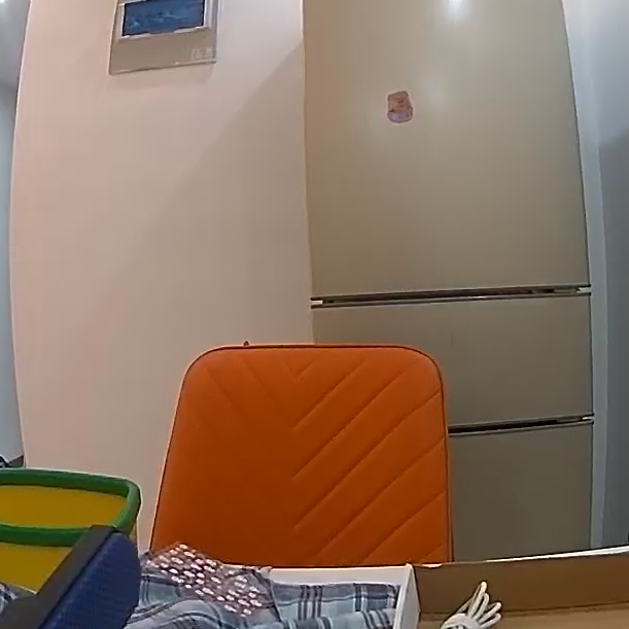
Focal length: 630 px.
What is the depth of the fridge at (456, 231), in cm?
118.6
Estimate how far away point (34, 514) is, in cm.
43.0
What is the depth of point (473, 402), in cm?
116.4
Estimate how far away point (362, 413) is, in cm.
71.8
